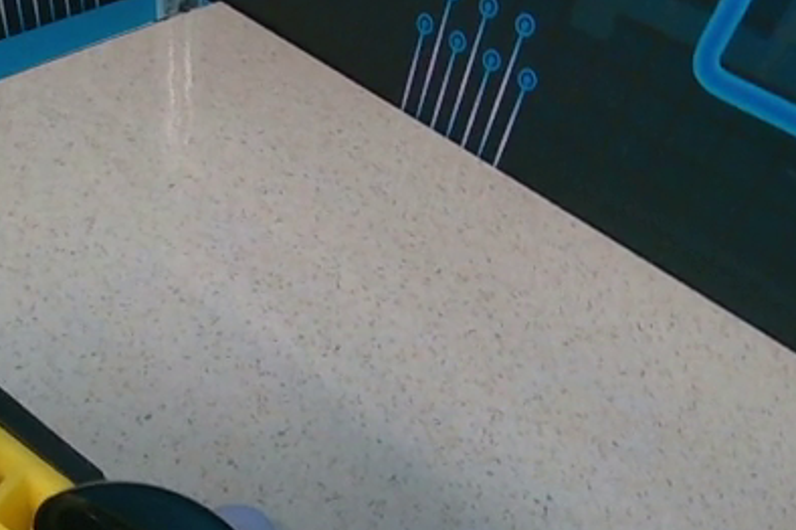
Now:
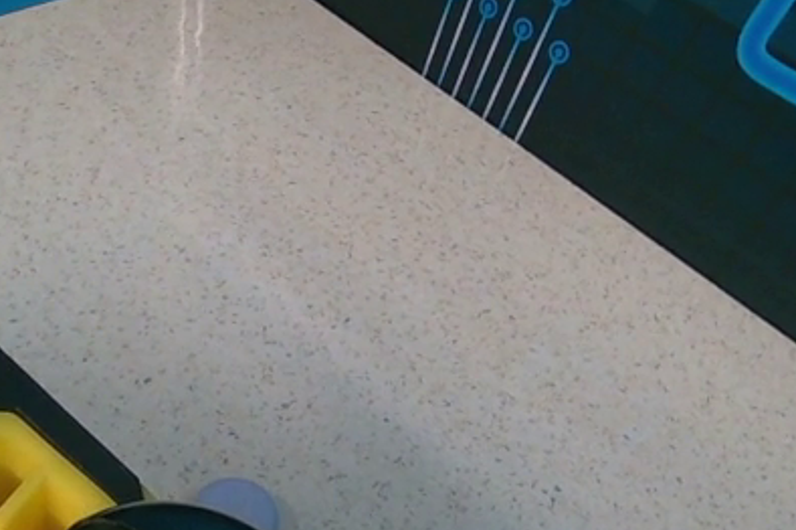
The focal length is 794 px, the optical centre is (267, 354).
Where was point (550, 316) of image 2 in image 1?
[535, 332]
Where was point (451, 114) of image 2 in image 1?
[430, 144]
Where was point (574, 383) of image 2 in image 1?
[562, 394]
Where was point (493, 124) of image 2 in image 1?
[472, 151]
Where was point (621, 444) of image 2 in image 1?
[610, 450]
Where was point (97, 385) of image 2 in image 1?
[101, 424]
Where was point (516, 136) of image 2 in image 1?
[494, 161]
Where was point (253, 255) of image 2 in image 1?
[245, 292]
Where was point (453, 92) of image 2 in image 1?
[431, 123]
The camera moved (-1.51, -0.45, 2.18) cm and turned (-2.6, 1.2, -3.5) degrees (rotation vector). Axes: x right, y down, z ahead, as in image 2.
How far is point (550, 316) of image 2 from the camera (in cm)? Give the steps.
Match in image 1: (535, 332)
Lens distortion: small
With the camera's turn undone = (535, 332) rotated by (2.6, -1.2, 3.5) degrees = (519, 312)
Shift in x = 519 - 550 = -31 px
Pixels from centre = 519 - 267 = 252 px
Depth = (focal length * move right - pixels from centre * move ahead) / shift = (794 * (-1.51) - 252 * 2.18) / (-31) = (-1198.94 - 549.36) / (-31) = -1748.3 / (-31) = 56.4 cm
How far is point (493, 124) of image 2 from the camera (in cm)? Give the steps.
Match in image 1: (472, 151)
Lens distortion: small
With the camera's turn undone = (472, 151) rotated by (2.6, -1.2, 3.5) degrees = (470, 126)
Shift in x = 470 - 493 = -23 px
Pixels from centre = 470 - 267 = 203 px
Depth = (focal length * move right - pixels from centre * move ahead) / shift = (794 * (-1.51) - 203 * 2.18) / (-23) = (-1198.94 - 442.54) / (-23) = -1641.48 / (-23) = 71.4 cm
